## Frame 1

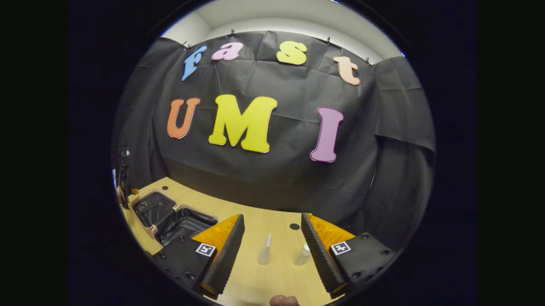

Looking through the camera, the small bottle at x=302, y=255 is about 373 millimetres away.
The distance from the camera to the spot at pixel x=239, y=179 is 793 millimetres.
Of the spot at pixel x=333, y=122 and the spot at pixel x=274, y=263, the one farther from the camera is the spot at pixel x=333, y=122.
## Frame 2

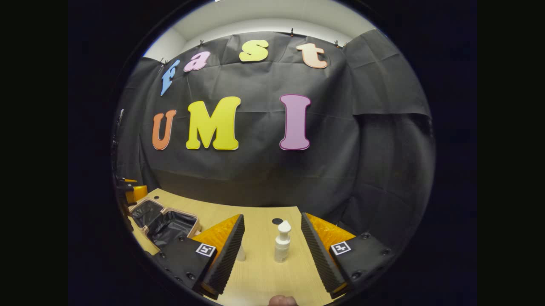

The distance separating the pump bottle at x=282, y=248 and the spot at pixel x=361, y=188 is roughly 687 millimetres.
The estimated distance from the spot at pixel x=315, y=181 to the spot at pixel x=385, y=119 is 590 millimetres.
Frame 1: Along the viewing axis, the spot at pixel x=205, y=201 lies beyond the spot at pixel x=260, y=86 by 103 millimetres.
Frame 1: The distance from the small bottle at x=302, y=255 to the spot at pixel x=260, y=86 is 900 millimetres.
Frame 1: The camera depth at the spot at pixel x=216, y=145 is 755 millimetres.
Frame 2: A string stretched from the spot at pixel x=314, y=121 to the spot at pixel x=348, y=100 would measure 321 millimetres.
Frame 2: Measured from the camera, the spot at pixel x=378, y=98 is 528 millimetres away.
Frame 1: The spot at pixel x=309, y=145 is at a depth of 696 millimetres.
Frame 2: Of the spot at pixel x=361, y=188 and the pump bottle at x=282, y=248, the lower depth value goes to the pump bottle at x=282, y=248.
